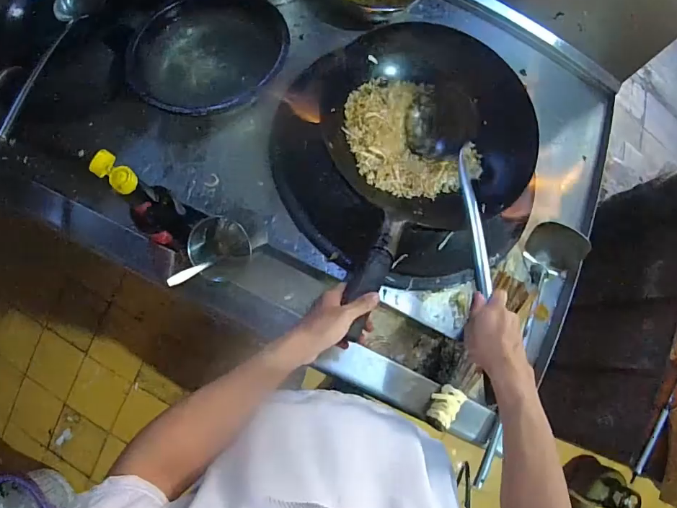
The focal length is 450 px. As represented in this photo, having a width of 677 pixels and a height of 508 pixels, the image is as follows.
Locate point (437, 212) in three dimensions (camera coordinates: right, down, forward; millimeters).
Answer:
(160, -69, 707)

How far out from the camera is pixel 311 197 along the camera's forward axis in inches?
29.06

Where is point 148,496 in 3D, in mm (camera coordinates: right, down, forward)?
(-142, 183, 277)

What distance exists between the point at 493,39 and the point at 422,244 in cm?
53.2

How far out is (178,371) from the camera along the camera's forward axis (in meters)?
1.385

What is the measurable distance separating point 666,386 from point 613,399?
129 millimetres

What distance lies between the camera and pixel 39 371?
1.324 meters

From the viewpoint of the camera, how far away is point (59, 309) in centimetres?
138.6

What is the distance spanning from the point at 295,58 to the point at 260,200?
0.317 metres

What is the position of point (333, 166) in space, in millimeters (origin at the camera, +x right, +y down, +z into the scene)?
(-6, -141, 707)

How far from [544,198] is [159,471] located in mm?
786

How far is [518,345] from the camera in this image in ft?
1.577

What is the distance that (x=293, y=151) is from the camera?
2.441 feet

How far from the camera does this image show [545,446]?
39.9 centimetres

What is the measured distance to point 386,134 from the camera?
730 millimetres

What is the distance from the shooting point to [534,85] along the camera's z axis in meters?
0.848
